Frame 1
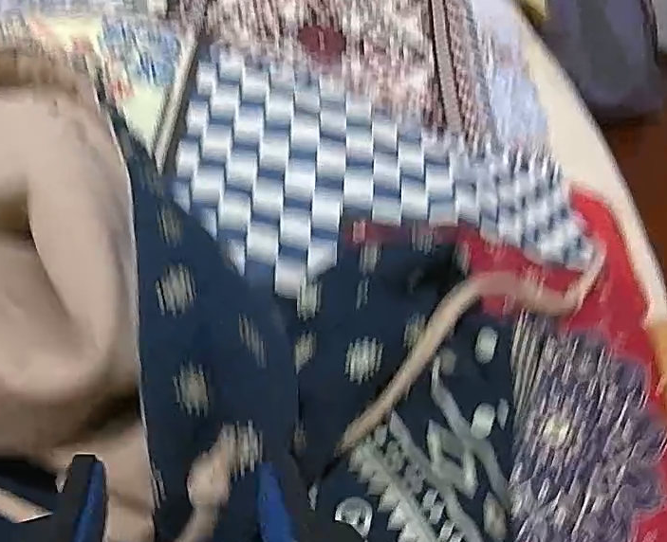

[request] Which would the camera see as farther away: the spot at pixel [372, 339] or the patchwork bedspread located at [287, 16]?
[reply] The patchwork bedspread located at [287, 16].
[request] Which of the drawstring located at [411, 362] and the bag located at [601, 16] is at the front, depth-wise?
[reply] The drawstring.
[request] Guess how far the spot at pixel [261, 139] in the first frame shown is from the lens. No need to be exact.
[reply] Around 296 mm.
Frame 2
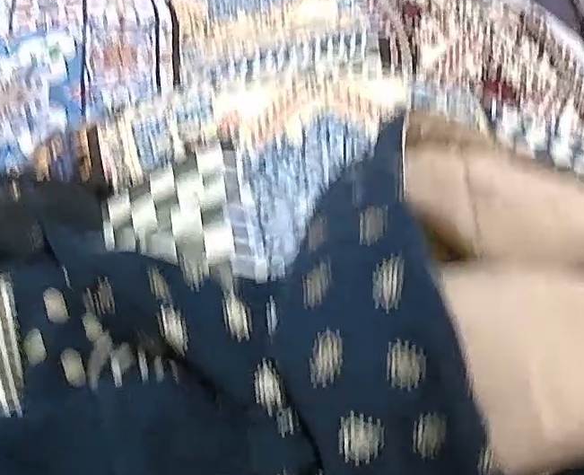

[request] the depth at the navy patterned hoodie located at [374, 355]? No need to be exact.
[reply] Around 156 mm.
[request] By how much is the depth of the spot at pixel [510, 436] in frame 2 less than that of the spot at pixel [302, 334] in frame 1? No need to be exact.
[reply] 45 mm.
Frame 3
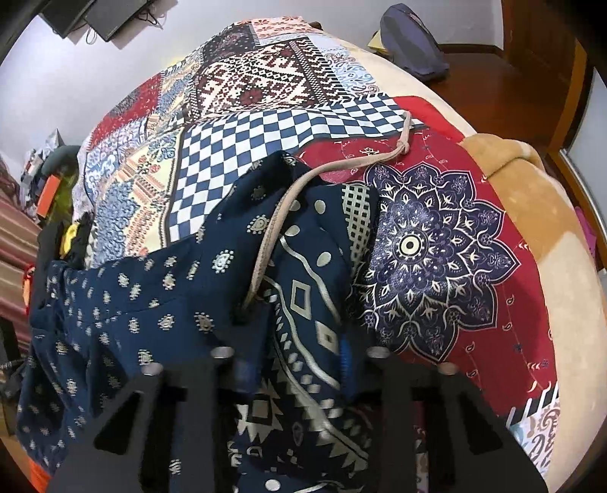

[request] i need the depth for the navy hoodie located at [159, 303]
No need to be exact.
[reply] Around 116 mm.
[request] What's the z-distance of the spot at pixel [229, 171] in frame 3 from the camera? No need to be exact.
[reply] Around 198 mm.
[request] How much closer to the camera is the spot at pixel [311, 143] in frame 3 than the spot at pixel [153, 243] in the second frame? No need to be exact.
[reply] 106 mm.
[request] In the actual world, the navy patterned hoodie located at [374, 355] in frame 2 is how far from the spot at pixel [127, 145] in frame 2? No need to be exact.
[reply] Around 220 mm.
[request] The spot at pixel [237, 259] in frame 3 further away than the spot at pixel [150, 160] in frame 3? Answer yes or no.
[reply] No.
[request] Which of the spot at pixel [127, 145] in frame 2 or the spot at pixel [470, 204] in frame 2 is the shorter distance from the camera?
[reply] The spot at pixel [470, 204] in frame 2.
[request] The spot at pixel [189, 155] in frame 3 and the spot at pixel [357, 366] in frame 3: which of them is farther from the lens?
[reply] The spot at pixel [189, 155] in frame 3.
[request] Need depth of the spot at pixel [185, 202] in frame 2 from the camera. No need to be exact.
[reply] Around 282 mm.
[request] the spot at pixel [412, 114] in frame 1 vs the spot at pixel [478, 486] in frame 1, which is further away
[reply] The spot at pixel [412, 114] in frame 1.
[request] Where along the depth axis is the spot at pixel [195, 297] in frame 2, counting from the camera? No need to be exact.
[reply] Around 190 mm.
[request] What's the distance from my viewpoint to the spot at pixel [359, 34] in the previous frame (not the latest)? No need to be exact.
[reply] Around 440 mm.
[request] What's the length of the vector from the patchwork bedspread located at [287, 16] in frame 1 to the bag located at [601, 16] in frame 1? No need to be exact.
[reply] Around 1061 mm.
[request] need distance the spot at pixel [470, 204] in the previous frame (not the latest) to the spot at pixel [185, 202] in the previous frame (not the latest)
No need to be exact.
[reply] Around 145 mm.
